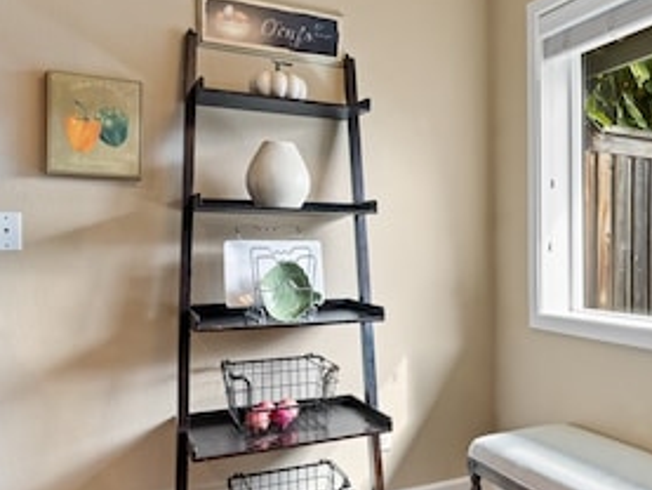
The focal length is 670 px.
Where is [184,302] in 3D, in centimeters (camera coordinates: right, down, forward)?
(-43, 19, 238)

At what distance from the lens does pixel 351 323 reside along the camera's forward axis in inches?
103

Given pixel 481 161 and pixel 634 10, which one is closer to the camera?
pixel 634 10

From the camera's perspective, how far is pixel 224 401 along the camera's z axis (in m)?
2.61

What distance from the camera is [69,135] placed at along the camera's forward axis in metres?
2.42

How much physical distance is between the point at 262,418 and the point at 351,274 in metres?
0.68

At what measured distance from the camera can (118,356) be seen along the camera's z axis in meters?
2.51

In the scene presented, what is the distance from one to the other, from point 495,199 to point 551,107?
508 mm

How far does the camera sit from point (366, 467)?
9.13ft

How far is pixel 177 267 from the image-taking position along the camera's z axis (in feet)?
8.38

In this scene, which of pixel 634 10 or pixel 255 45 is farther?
pixel 255 45

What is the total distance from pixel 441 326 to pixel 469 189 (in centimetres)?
62

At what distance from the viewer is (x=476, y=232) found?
2.96 metres

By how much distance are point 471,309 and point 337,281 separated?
0.65 meters

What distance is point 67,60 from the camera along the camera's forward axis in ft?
8.07

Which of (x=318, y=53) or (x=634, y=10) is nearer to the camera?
(x=634, y=10)

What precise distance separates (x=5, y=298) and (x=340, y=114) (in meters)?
1.24

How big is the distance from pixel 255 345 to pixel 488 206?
1.18 meters

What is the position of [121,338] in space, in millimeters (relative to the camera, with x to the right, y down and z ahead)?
(-655, 314, 2509)

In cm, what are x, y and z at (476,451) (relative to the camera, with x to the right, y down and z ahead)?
(53, 72, 230)

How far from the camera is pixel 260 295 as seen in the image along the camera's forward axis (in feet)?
8.23
